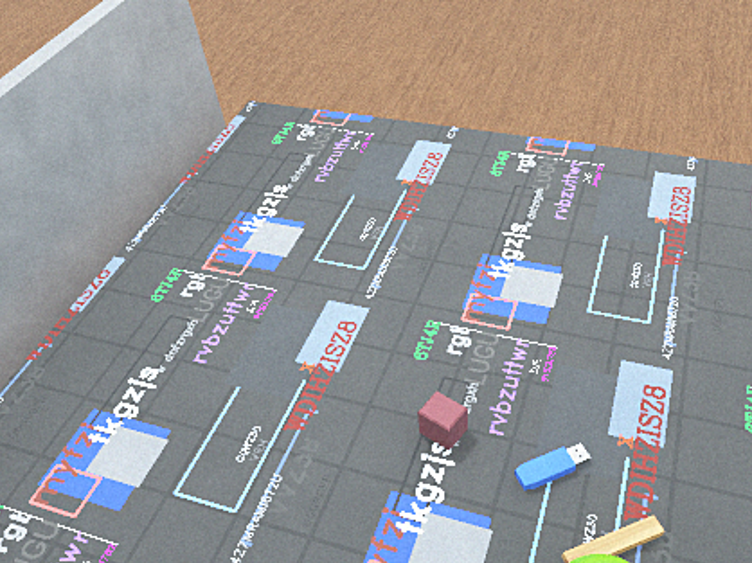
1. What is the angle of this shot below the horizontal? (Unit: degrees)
44
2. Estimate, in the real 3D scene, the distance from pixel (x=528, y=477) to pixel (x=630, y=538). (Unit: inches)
2.8
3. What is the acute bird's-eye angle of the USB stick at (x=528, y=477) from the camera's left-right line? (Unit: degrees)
21
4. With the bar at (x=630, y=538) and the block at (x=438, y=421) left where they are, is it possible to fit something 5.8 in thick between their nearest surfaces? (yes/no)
no
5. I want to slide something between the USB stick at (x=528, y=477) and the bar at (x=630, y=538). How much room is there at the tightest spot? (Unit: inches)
1.8
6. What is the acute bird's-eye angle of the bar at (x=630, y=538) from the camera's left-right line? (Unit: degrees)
19
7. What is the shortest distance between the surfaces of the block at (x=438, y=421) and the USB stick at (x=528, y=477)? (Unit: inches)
1.8
